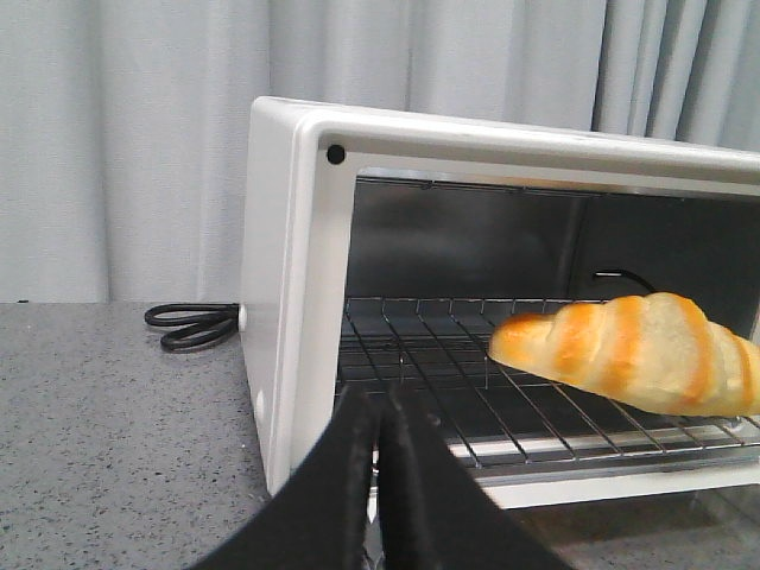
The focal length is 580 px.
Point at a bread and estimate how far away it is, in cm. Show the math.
Pixel: (650, 353)
Endpoints: (624, 297), (624, 401)
Size in pixels = 401 - 297 = 104 px
Real size ≈ 5.6 cm
Depth = focal length · real size / size in pixels = 580 · 5.6 / 104 = 31.2 cm
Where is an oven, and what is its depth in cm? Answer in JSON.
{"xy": [405, 230], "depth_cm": 50.8}
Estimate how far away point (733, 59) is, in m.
0.659
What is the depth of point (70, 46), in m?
0.522
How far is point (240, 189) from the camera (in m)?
0.588
